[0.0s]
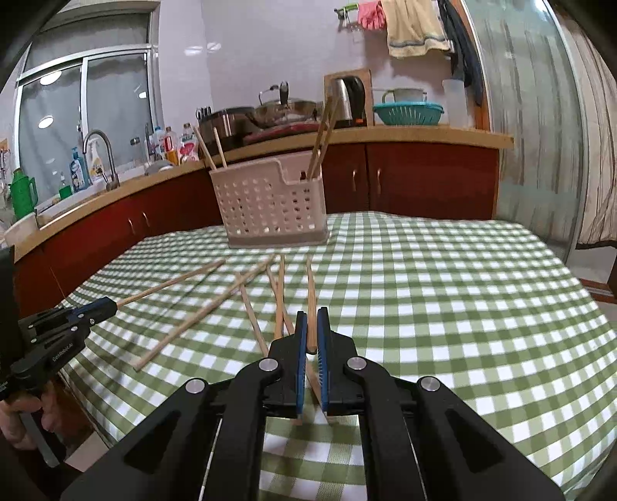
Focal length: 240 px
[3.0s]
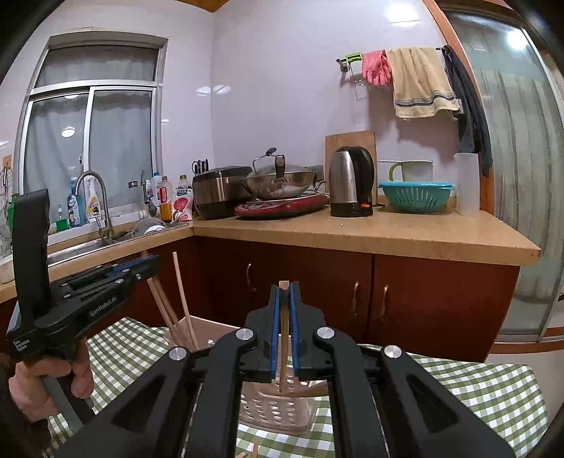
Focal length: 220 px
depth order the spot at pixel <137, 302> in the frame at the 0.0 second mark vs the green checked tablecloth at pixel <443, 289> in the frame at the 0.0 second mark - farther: the spot at pixel <137, 302> in the frame at the 0.0 second mark
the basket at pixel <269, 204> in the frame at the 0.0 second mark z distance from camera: 36.0 cm
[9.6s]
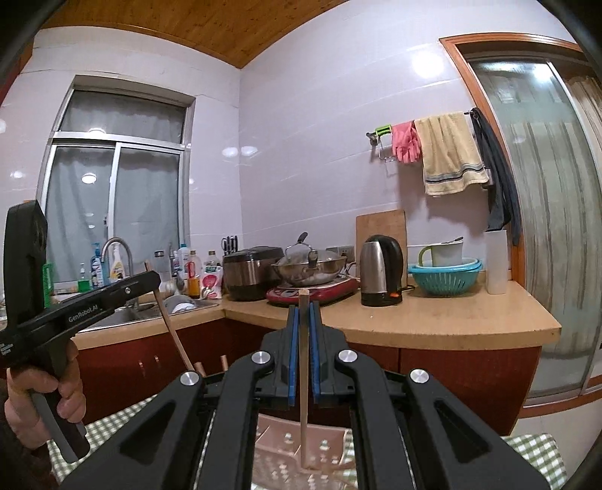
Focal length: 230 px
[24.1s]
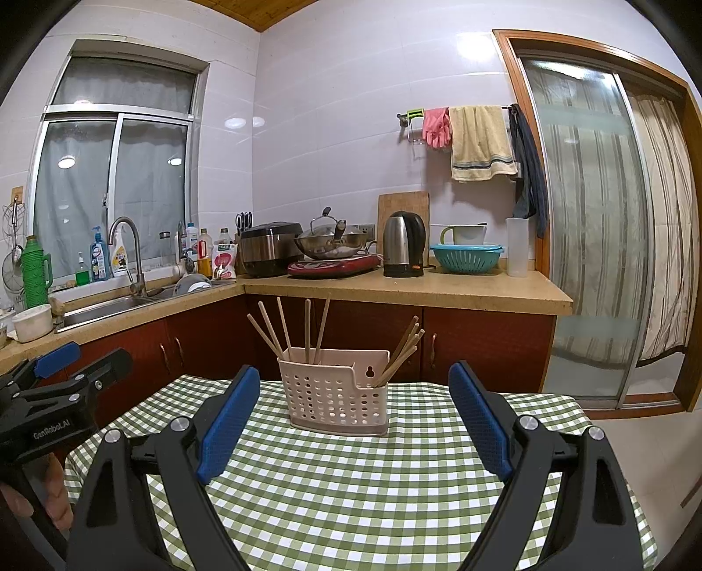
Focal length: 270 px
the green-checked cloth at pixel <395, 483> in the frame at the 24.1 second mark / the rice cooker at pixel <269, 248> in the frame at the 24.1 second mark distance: 103.9 cm
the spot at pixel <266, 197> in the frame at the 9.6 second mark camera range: 155.9 cm
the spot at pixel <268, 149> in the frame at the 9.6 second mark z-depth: 153.1 cm
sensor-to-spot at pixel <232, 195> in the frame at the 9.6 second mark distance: 169.4 cm
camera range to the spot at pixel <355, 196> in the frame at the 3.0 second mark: 64.2 cm
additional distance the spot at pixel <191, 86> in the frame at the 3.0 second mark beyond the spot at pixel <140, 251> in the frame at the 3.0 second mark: 61.1 cm
